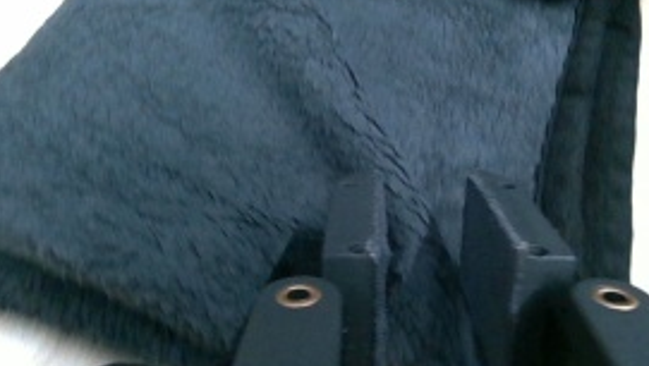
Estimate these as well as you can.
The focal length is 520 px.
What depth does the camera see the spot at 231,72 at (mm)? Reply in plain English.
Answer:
It's 120 millimeters away.
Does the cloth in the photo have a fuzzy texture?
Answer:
Yes, the cloth looks fuzzy.
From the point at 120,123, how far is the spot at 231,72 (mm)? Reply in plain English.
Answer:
~27 millimeters
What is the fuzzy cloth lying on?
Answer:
A white or pale surface
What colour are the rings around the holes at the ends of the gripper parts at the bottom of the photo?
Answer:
Copper or bronze
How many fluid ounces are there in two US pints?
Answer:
32 fluid ounces
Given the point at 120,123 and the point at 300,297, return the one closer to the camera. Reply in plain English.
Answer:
The point at 300,297 is the nearer one.
